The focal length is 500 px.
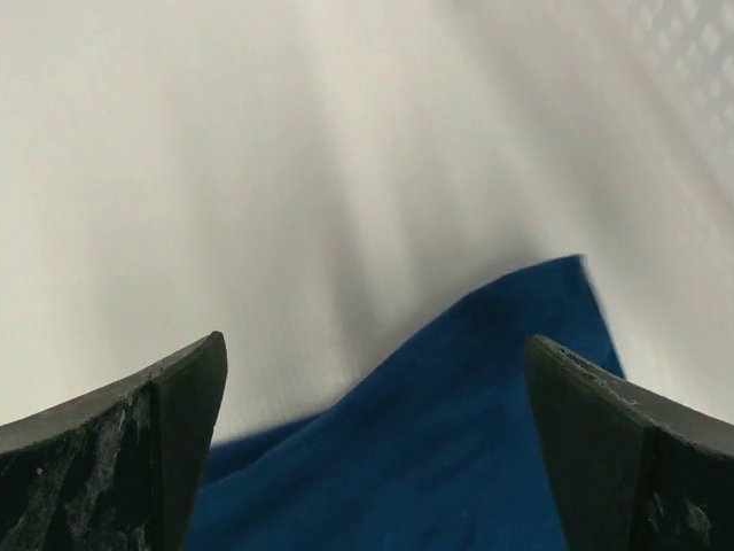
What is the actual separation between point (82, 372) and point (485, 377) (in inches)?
6.57

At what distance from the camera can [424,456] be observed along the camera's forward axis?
194 millimetres

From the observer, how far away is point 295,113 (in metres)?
0.21

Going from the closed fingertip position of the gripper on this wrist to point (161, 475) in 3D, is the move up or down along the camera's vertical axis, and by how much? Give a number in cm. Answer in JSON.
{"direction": "down", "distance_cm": 2.1}

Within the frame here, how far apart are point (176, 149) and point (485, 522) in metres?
0.20

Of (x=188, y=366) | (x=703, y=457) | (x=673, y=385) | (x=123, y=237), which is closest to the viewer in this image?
(x=703, y=457)

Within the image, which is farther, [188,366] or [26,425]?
[188,366]

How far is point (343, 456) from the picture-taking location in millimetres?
197

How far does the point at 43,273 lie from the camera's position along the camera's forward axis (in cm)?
21.5

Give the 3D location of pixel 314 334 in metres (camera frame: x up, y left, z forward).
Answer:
(-0.024, 0.021, 0.201)

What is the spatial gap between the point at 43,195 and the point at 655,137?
256 millimetres

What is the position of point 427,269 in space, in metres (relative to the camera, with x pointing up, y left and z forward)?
(0.003, -0.024, 0.198)

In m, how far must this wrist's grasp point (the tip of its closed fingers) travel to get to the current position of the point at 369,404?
0.06

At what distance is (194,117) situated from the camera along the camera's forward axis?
212 millimetres

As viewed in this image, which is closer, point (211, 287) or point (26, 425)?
point (26, 425)

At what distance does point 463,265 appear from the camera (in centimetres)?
19.7

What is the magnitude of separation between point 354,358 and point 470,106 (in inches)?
4.42

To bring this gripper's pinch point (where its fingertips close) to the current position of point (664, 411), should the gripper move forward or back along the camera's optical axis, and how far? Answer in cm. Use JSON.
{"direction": "back", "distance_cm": 6.2}

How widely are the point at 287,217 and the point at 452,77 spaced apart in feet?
0.29

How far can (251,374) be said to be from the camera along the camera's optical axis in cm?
20.3

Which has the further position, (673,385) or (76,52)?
(76,52)

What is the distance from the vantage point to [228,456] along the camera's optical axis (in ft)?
0.66

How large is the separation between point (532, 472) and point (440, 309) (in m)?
0.07

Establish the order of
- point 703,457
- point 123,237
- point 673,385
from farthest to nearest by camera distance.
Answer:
point 123,237 > point 673,385 > point 703,457

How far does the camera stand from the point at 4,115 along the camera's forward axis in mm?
221

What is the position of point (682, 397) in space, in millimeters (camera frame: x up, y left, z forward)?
(-47, -122, 185)

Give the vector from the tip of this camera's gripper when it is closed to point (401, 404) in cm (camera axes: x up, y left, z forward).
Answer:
(-3.0, -1.2, 4.8)
